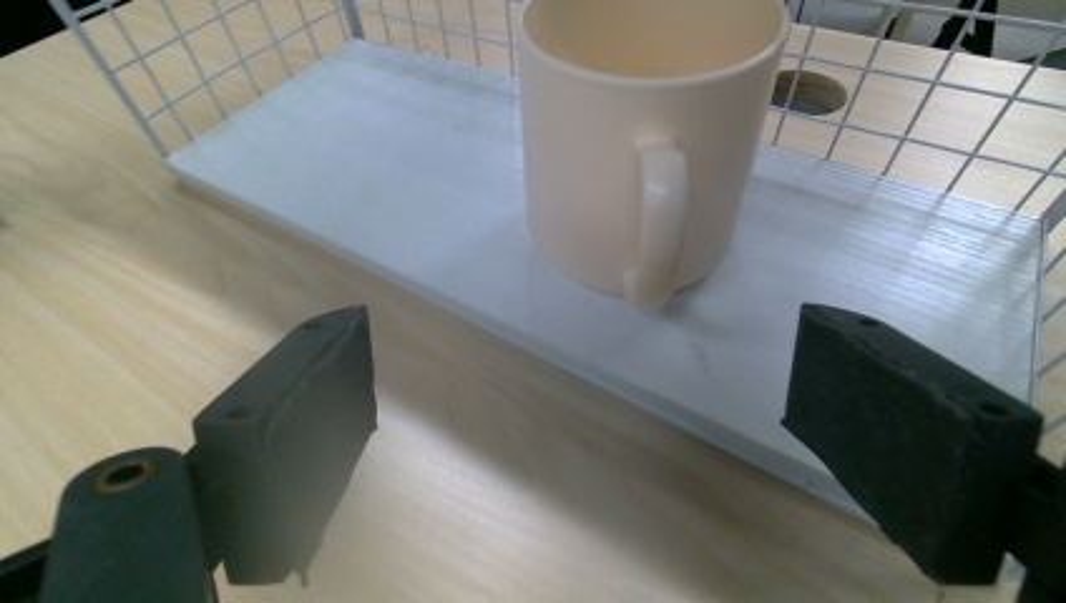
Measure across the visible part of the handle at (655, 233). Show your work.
Actual size ~ 4.8 cm
Edges: (649, 305), (665, 142)
Apparent size = sqrt((665 - 649)**2 + (305 - 142)**2) = 164 px
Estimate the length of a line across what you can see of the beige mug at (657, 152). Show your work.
Actual size ~ 7.4 cm
Edges: (524, 152), (755, 152)
Apparent size = 755 - 524 = 231 px
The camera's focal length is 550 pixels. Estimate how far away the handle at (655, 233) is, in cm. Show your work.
Depth = focal length * actual size / apparent size = 550 * 4.8 / 164 = 16.1 cm
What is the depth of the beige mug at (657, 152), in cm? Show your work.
Depth = focal length * actual size / apparent size = 550 * 7.4 / 231 = 17.6 cm
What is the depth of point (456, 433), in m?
0.198
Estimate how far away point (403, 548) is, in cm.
17.3
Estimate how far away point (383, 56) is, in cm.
35.2
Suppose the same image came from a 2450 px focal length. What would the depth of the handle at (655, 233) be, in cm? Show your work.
Depth = focal length * actual size / apparent size = 2450 * 4.8 / 164 = 71.7 cm
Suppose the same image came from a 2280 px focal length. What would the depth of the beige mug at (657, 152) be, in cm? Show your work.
Depth = focal length * actual size / apparent size = 2280 * 7.4 / 231 = 73.0 cm
